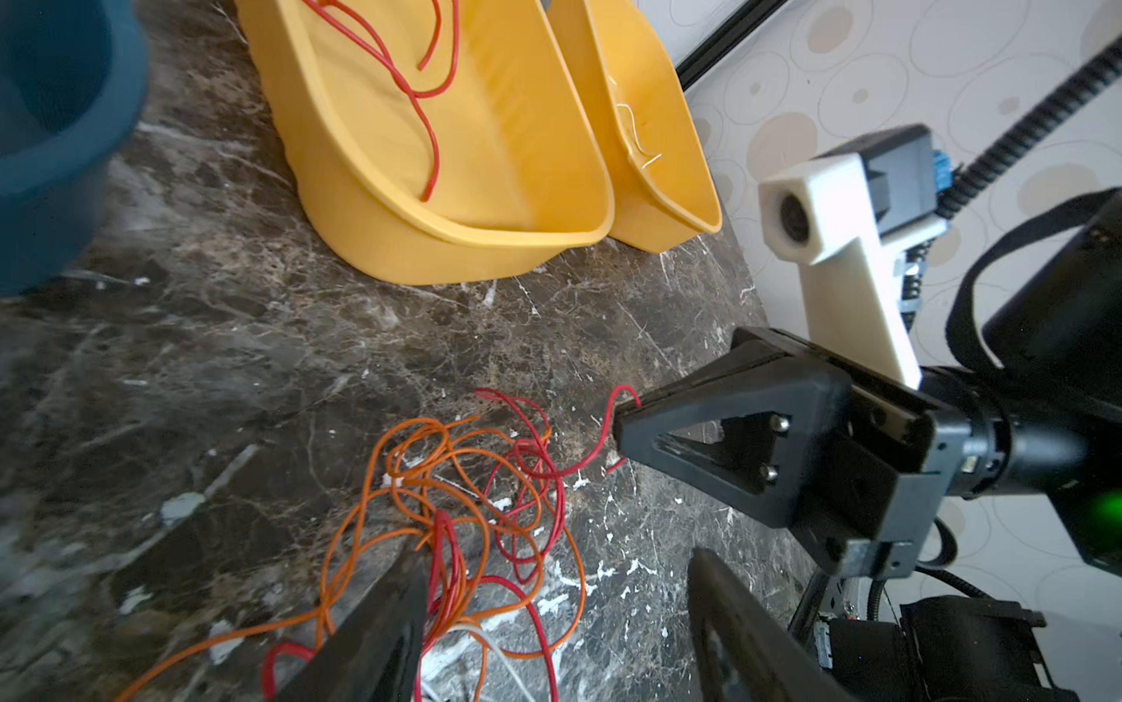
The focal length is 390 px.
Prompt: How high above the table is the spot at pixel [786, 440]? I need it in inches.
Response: 4.7 in.

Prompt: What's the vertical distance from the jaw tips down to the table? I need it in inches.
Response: 3.6 in.

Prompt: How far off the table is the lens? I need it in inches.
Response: 6.7 in.

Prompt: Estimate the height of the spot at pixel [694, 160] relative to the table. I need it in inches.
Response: 2.3 in.

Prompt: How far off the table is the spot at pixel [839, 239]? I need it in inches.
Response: 6.2 in.

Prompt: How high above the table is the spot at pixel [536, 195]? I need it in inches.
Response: 0.7 in.

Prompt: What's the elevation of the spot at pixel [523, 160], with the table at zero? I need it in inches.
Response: 0.7 in.

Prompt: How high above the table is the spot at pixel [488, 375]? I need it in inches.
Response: 0.0 in.

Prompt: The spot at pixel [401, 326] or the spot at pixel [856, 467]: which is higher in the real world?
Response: The spot at pixel [856, 467].

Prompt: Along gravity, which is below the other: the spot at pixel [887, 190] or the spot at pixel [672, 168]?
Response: The spot at pixel [672, 168].

